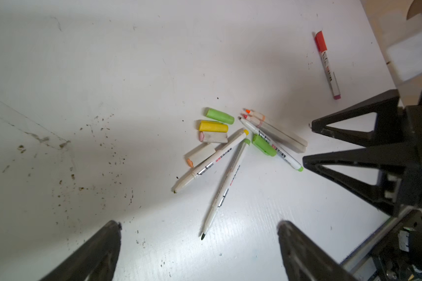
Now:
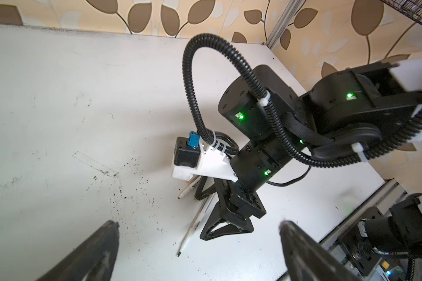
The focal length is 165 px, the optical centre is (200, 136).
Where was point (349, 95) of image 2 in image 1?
moved
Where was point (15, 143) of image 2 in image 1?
out of view
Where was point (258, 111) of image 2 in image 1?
moved
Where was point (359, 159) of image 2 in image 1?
moved
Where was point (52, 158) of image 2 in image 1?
out of view
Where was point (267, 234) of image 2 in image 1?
hidden
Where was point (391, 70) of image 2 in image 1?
moved
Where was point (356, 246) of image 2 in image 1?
[392, 262]
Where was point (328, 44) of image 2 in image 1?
out of view
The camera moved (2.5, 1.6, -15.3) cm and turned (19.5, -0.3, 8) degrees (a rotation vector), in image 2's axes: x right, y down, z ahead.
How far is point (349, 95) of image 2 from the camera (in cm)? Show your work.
In image 1: it moved, so can't triangulate
Estimated depth ≈ 15.9 cm
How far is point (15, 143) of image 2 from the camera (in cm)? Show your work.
In image 1: out of view, so can't triangulate
Estimated depth ≈ 28.3 cm
